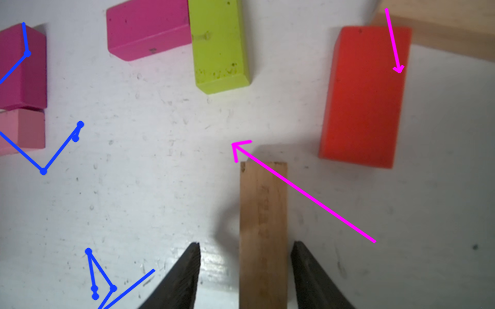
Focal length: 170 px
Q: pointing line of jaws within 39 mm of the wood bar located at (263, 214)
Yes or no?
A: yes
